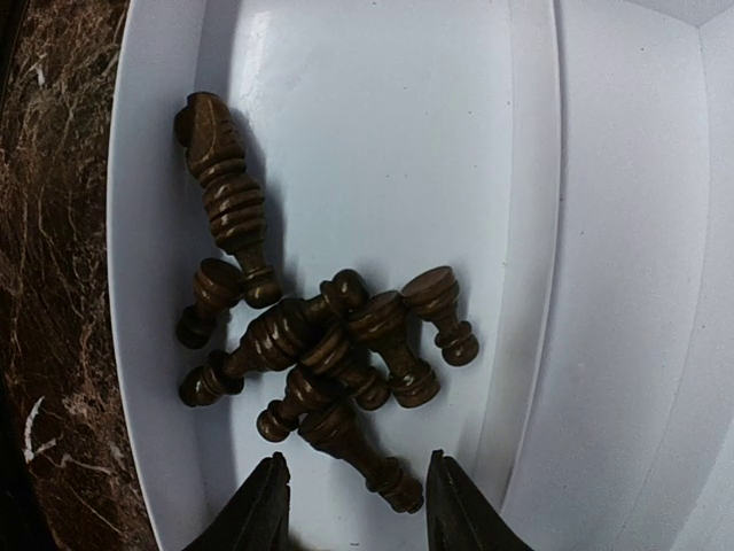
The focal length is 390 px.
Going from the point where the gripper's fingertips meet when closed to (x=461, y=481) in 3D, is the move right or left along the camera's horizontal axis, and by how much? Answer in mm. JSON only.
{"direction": "right", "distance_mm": 23}

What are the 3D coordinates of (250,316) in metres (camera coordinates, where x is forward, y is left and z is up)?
(0.115, 0.032, -0.012)

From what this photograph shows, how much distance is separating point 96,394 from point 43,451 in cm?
6.6

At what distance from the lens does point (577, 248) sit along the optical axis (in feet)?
0.35

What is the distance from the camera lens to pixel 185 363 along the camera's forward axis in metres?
0.11

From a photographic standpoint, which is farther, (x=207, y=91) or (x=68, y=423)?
(x=68, y=423)

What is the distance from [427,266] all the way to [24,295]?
16.3 cm

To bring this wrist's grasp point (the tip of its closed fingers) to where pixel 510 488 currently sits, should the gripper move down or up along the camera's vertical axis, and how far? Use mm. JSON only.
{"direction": "down", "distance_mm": 24}

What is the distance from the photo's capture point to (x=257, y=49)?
0.341 feet

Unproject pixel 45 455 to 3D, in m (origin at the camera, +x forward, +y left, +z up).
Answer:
(0.139, 0.156, -0.089)

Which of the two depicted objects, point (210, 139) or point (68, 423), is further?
point (68, 423)

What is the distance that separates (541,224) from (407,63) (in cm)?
6.1

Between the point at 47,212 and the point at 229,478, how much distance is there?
0.408 feet

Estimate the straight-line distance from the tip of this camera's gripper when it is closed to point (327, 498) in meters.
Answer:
0.04

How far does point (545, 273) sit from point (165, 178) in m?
0.11

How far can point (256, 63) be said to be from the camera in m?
0.10

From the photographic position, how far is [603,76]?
0.10 meters

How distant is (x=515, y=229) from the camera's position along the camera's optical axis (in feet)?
0.35

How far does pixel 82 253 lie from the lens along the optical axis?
121 millimetres

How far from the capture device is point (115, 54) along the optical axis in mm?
110

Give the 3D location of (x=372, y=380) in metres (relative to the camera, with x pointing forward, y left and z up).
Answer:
(0.108, -0.004, -0.029)

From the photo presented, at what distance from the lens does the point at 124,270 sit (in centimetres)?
8.6

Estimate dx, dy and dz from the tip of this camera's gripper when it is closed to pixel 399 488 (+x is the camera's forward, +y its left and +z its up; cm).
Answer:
(2.1, -1.4, -1.7)

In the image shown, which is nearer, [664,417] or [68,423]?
[664,417]
